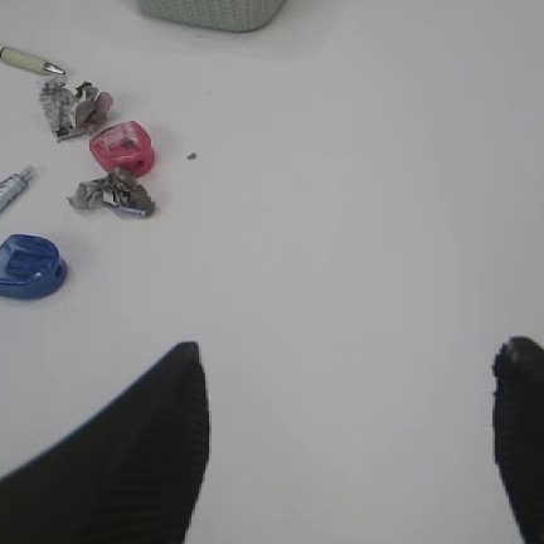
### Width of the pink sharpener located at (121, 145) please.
3.8 cm

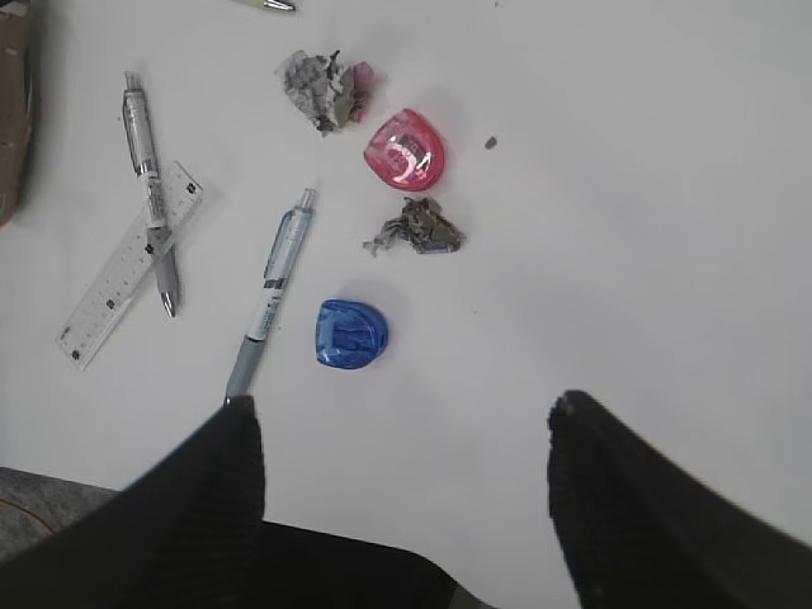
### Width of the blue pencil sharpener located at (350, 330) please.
4.1 cm

